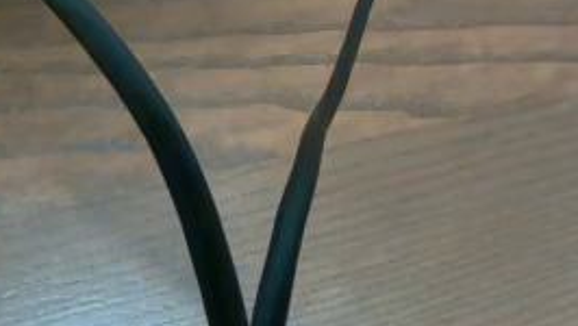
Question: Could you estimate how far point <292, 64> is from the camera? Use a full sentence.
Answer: Point <292, 64> sits 25.9 cm from the camera.

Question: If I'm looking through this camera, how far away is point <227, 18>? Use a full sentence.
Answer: From the lens, point <227, 18> is about 25.1 cm away.

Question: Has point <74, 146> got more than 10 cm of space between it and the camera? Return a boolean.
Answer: true

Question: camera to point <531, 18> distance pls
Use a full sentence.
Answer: The z-distance from the camera to point <531, 18> is 29.4 cm.

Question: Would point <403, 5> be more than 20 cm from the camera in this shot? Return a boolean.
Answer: true

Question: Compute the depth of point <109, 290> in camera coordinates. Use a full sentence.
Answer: From where the picture was taken, point <109, 290> is about 23.6 cm away.

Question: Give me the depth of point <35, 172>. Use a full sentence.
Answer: Point <35, 172> appears at a camera distance of 22.8 cm.

